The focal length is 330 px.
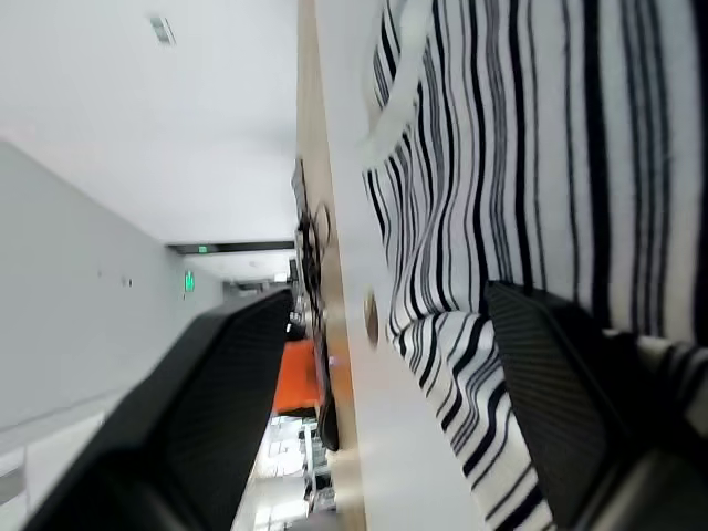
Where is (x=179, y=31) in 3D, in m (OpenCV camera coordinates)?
(-0.651, -0.880, 1.161)

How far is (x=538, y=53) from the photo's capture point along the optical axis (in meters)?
0.09

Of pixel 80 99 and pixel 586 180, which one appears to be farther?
pixel 80 99

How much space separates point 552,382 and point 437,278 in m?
0.09

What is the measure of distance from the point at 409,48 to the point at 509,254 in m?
0.12

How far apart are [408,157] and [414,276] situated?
61mm

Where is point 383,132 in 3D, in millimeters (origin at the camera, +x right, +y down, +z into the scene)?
(10, -93, 205)

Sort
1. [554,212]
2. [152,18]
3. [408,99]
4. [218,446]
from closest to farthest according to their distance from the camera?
1. [218,446]
2. [554,212]
3. [408,99]
4. [152,18]

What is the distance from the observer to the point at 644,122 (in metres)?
0.07

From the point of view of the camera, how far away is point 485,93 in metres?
0.11

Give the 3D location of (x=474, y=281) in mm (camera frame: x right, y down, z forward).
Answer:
(41, -1, 127)

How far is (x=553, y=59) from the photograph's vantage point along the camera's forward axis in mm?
88

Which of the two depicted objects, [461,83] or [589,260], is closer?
[589,260]

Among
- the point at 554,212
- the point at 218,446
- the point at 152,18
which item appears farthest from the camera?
the point at 152,18

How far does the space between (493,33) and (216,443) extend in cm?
13.6

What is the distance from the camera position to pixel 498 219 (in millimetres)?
111

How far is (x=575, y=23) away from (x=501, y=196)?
0.149 ft

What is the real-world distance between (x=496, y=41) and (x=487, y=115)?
21 millimetres

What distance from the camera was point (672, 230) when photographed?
0.07 meters

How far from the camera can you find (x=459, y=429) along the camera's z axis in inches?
5.64

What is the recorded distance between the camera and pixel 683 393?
68mm

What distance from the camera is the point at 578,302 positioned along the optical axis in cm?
8.6

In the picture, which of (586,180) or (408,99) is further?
(408,99)
